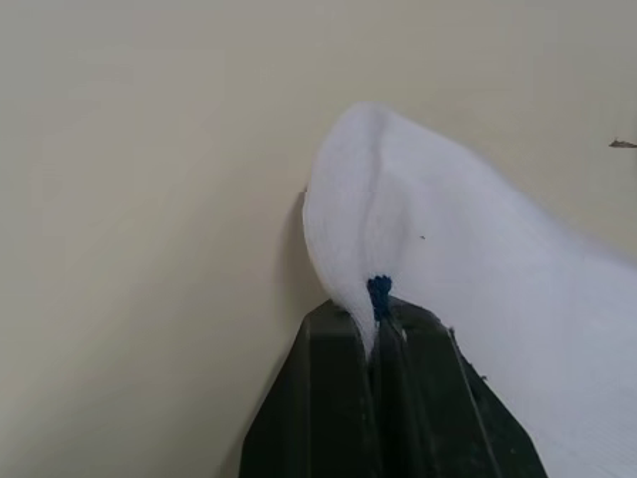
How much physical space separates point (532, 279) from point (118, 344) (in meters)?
0.078

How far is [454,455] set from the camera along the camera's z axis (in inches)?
2.32

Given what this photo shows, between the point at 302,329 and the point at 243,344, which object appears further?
the point at 243,344

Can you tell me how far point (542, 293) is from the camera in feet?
0.343

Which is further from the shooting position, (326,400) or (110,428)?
(110,428)

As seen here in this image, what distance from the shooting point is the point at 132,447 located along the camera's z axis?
9.4cm

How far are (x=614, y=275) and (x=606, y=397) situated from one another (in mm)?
26

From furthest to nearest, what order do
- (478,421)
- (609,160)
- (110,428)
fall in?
(609,160), (110,428), (478,421)

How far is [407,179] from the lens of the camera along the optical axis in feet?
0.360

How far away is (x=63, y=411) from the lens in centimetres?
9.8

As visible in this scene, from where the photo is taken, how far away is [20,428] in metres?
0.096

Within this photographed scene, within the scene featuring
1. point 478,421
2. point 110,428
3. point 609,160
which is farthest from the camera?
point 609,160

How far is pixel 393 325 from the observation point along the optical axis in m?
0.077

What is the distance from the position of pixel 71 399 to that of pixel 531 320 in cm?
8.3

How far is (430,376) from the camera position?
68 millimetres

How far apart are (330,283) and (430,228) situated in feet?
0.086

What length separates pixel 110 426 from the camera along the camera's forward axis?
0.096m

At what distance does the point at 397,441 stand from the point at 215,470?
3.9 cm

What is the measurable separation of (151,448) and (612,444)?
2.96 inches

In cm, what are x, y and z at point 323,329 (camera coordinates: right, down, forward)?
(0.1, 1.2, 7.6)

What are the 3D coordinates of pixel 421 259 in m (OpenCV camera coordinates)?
(0.019, 0.004, 0.103)

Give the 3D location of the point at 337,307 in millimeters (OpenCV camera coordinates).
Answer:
(3, 11, 87)

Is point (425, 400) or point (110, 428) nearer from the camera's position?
point (425, 400)
